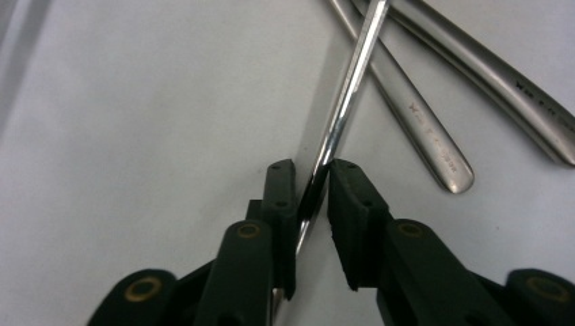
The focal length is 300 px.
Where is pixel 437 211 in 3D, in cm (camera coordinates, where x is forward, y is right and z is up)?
(11.1, 5.7, -1.8)

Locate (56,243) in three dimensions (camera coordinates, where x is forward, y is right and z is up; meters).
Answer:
(0.109, -0.087, -0.030)

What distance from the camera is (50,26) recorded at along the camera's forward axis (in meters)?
0.113

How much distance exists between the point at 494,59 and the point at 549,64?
27 mm

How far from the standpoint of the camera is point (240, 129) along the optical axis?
0.367 ft

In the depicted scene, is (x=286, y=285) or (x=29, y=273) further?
(x=29, y=273)

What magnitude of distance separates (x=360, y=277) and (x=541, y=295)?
0.035m

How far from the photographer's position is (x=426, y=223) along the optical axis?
111 millimetres

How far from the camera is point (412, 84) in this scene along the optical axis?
112mm

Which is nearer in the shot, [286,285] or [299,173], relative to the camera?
[286,285]

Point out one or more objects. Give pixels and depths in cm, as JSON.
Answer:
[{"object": "thin metal rod", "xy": [346, 102], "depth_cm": 11.0}]

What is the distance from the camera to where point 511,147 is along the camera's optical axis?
0.113 metres

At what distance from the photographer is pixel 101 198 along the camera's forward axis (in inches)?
4.34

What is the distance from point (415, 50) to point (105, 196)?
13.1 centimetres

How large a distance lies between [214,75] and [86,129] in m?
0.053

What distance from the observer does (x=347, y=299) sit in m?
0.110

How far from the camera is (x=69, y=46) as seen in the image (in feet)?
0.369
